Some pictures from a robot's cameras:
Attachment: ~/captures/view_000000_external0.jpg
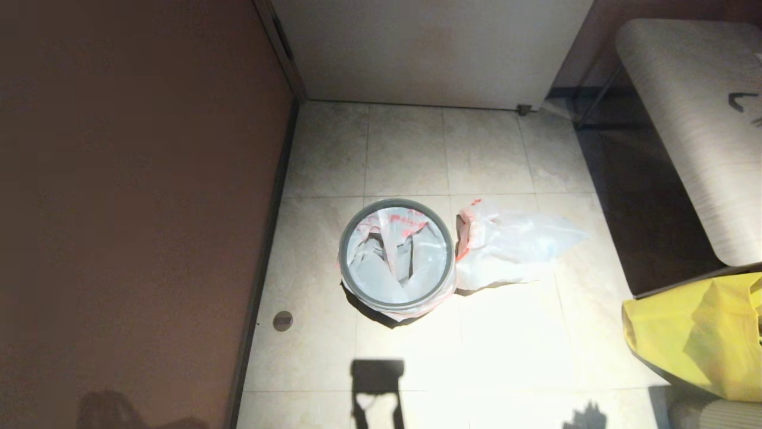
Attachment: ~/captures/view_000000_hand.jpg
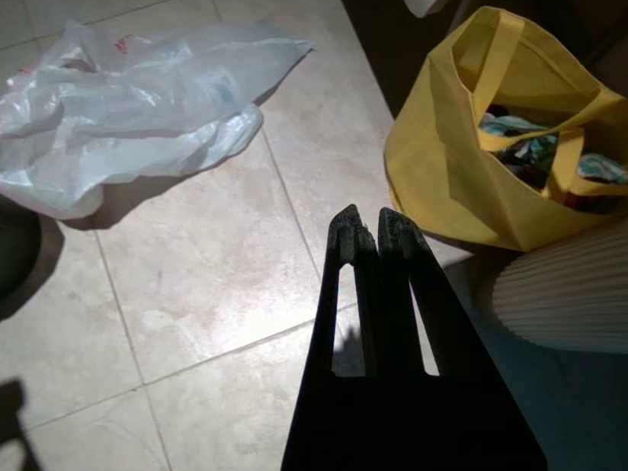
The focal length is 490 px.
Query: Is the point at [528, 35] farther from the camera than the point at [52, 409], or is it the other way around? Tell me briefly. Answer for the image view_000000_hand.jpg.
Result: Looks like the point at [52, 409].
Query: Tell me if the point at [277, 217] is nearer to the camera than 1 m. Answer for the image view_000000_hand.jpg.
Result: yes
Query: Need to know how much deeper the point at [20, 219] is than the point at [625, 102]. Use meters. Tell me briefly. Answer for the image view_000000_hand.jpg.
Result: 0.25 m behind.
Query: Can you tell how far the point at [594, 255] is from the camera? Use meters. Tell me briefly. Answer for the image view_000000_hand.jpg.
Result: It's 0.46 m away.
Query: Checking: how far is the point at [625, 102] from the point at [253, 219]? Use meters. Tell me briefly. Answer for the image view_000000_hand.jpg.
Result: Roughly 0.53 m.
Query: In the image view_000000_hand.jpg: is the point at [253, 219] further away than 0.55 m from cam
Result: yes
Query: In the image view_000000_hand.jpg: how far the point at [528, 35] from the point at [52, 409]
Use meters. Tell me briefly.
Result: approx 0.79 m
